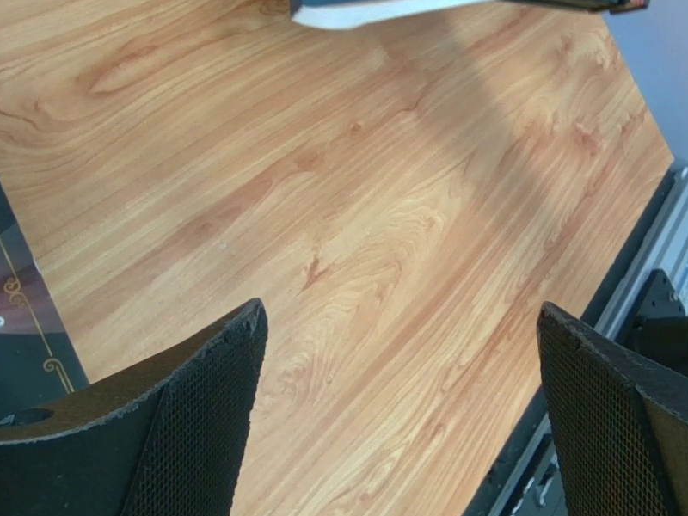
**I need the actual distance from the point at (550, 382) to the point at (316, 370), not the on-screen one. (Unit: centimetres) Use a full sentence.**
The real-world distance between the point at (550, 382) and the point at (316, 370) is approximately 23.4 cm.

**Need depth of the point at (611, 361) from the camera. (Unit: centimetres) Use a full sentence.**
In this image, the depth of the point at (611, 361) is roughly 9.6 cm.

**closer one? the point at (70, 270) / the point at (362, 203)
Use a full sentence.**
Between the point at (70, 270) and the point at (362, 203), the one closer to the camera is the point at (70, 270).

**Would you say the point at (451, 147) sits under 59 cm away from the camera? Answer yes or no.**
Yes

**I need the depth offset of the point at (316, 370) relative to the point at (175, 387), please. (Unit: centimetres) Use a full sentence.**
The front-to-back separation from the point at (175, 387) back to the point at (316, 370) is 25.6 cm.

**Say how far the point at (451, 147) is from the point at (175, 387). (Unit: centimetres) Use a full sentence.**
The direct distance between the point at (451, 147) and the point at (175, 387) works out to 38.6 cm.

